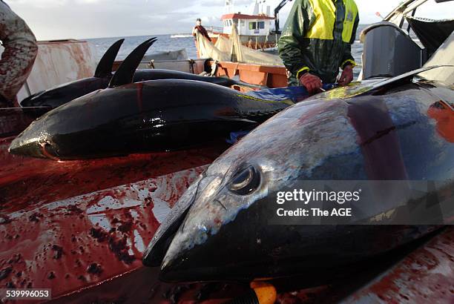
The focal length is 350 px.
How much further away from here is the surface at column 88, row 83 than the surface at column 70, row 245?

0.9 m

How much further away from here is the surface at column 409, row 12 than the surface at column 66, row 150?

1.6 m

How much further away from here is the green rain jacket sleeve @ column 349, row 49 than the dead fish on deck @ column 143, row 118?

0.6 m

